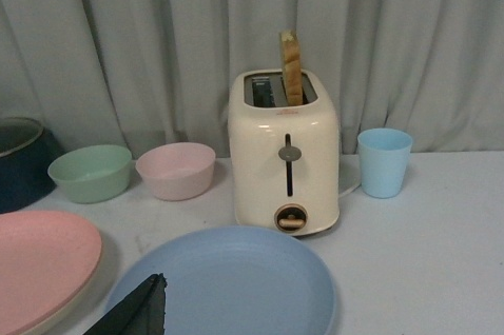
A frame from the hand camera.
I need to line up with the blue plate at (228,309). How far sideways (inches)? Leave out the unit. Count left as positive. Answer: +2.7
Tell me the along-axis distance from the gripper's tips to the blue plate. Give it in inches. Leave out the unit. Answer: 9.1
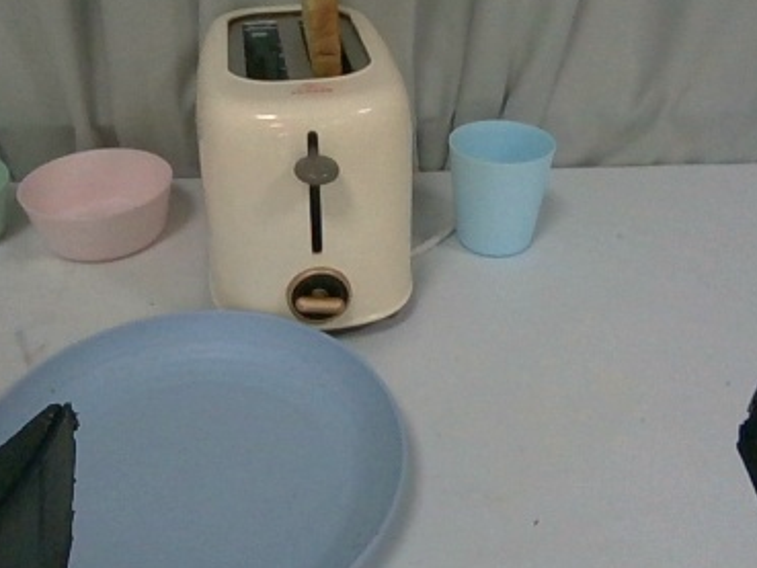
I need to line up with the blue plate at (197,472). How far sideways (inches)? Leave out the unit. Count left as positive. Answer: +2.7
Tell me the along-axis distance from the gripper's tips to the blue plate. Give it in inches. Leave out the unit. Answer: 9.1
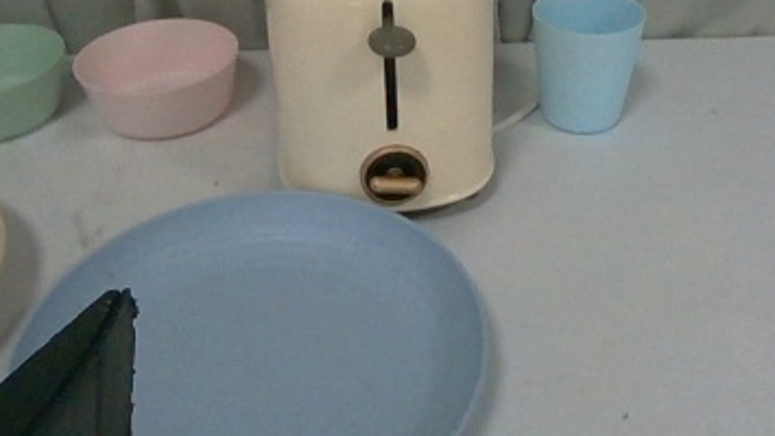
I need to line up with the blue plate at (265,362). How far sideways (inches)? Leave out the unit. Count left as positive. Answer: +2.7
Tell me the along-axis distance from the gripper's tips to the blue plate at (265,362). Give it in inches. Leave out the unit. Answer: 9.1
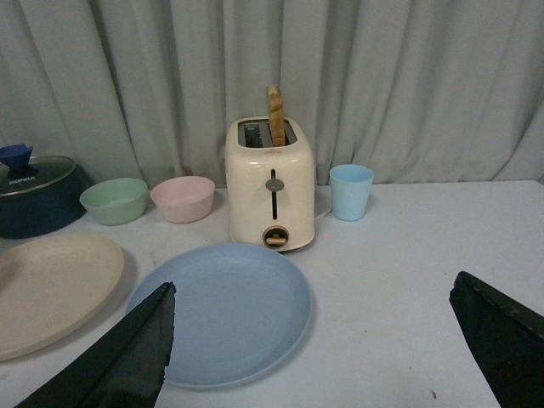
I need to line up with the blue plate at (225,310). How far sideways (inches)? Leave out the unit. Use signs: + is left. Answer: +2.7
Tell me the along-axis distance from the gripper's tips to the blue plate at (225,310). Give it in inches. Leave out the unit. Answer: 9.1
